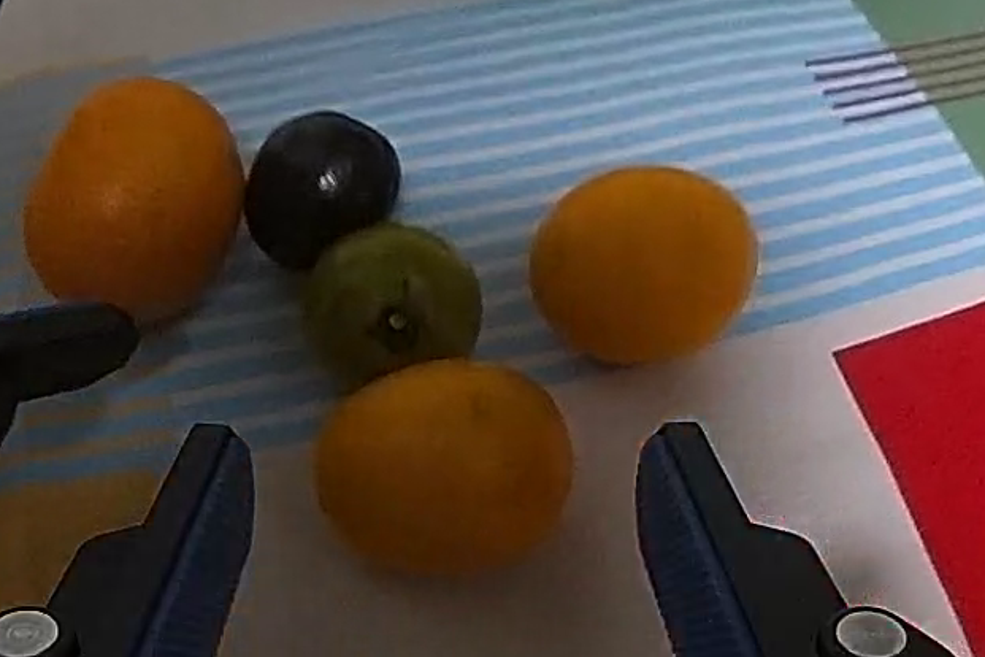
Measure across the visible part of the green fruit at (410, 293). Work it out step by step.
Real size: about 2.7 cm
Edges: (305, 323), (474, 275)
Size in the image = sqrt((474 - 305)^2 + (323 - 275)^2) = 176 px
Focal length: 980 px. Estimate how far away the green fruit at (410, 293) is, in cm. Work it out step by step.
Depth = focal length * real size / size in the image = 980 * 2.7 / 176 = 15.0 cm
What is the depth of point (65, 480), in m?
0.146
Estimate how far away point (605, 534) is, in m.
0.141
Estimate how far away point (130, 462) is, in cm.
14.9
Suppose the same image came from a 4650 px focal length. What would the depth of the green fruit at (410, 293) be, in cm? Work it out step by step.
Depth = focal length * real size / size in the image = 4650 * 2.7 / 176 = 71.3 cm
